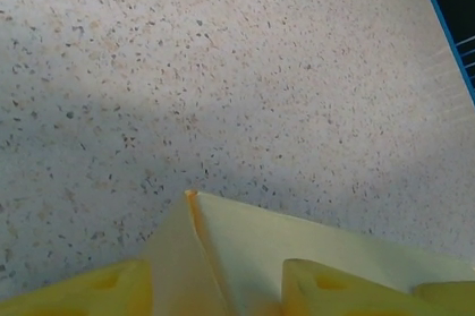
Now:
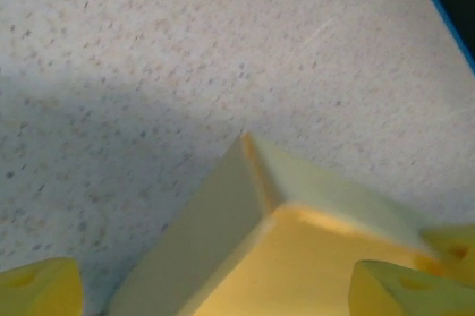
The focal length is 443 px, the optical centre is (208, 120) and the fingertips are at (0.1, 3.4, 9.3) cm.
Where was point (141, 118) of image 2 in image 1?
[66, 94]
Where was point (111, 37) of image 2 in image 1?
out of view
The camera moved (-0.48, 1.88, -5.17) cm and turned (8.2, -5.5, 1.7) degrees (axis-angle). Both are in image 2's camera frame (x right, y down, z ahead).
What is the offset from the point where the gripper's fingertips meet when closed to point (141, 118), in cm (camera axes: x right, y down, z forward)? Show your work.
Same point in image 1: (66, 94)
Lens distortion: small
Without the rotation = (66, 94) rotated by (-8.2, 5.5, -1.7) degrees = (112, 161)
Shift in y = 161 - 118 = 43 px
Pixels from centre = 161 - 120 = 41 px
Depth = (focal length × move down - pixels from centre × move ahead) / shift = (443 × 1.88 - 41 × (-5.17)) / 43 = (832.84 - (-211.97)) / 43 = 1044.81 / 43 = 24.3 cm
Right of the camera = (x - centre x) × depth / focal length = (141 - 208) × 24.3 / 443 = -3.7 cm
Down from the camera = (y - centre y) × depth / focal length = (118 - 120) × 24.3 / 443 = -0.1 cm
Offset = (right, down, depth) - fingertips = (-3.7, -0.1, 24.3) - (0.1, 3.4, 9.3) = (-3.8, -3.5, 15.0) cm
Would the fingertips close on that exact spot? no
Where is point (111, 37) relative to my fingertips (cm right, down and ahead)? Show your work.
Same point in image 1: out of view, so can't triangulate
Depth ≈ 26.1 cm
Right of the camera = (x - centre x) × depth / focal length = (111 - 208) × 26.1 / 443 = -5.7 cm
Down from the camera = (y - centre y) × depth / focal length = (37 - 120) × 26.1 / 443 = -4.9 cm
Offset = (right, down, depth) - fingertips = (-5.7, -4.9, 26.1) - (0.1, 3.4, 9.3) = (-5.8, -8.3, 16.8) cm
Would the fingertips close on that exact spot? no
